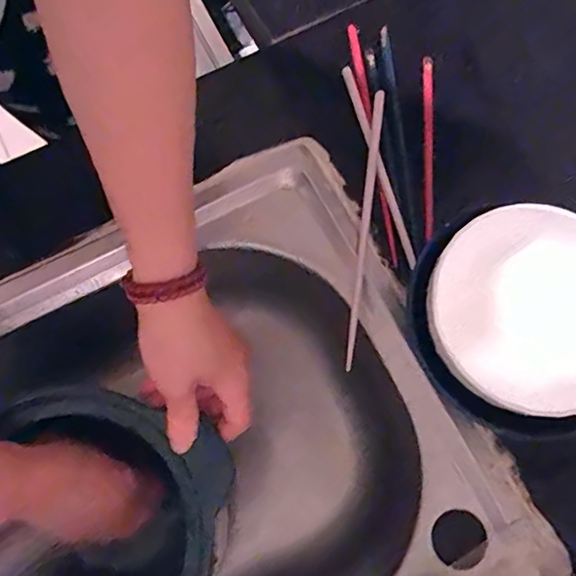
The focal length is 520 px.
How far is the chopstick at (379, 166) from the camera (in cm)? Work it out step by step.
Edges: (345, 66), (413, 268)
Physical size ≈ 18.8 cm
Apparent size = sqrt((413 - 345)^2 + (268 - 66)^2) = 213 px
Distance = focal length * physical size / apparent size = 520 * 18.8 / 213 = 45.9 cm
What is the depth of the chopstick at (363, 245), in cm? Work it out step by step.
Edges: (381, 90), (349, 371)
Physical size ≈ 24.2 cm
Apparent size = sqrt((381 - 349)^2 + (371 - 90)^2) = 283 px
Distance = focal length * physical size / apparent size = 520 * 24.2 / 283 = 44.5 cm
